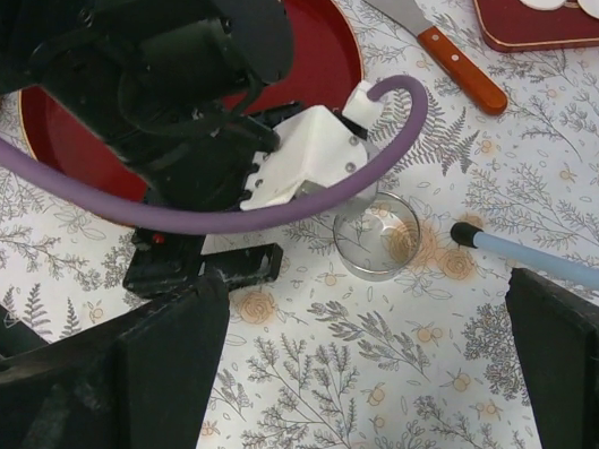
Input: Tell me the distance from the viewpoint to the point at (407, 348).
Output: Depth: 38.9cm.
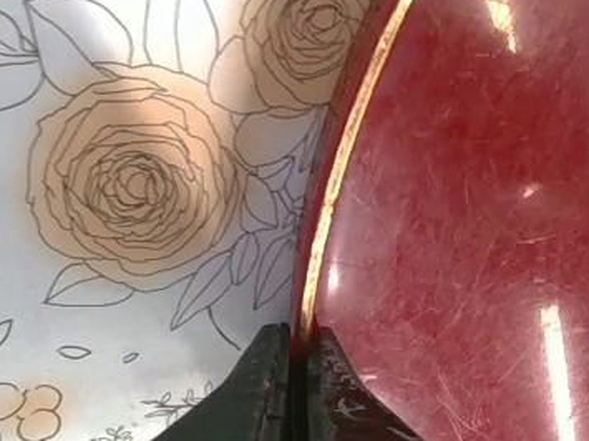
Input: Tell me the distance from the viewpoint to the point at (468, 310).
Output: Depth: 15.6cm.
